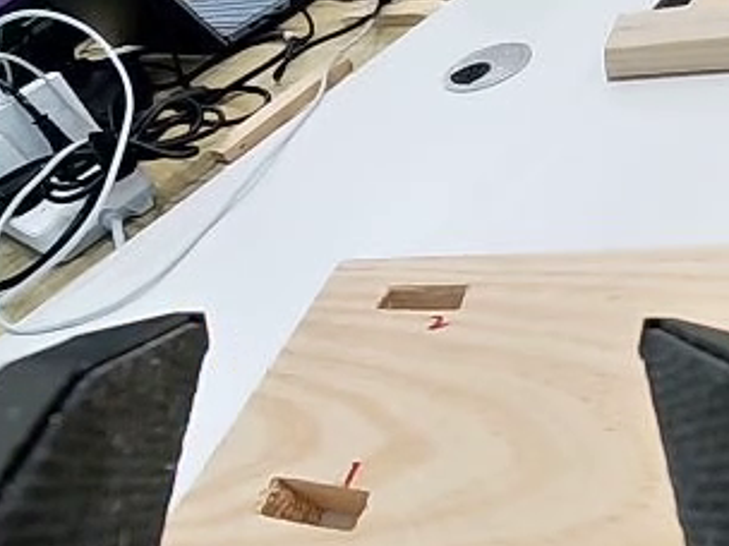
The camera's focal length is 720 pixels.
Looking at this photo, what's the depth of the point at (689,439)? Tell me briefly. It's about 0.082 m away.
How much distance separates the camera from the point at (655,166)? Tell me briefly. Estimated at 0.314 m.
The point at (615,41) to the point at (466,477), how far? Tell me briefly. Approximately 0.278 m.
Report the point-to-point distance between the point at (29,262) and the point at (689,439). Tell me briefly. My estimate is 0.498 m.
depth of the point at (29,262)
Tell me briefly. The point at (29,262) sits about 0.506 m away.
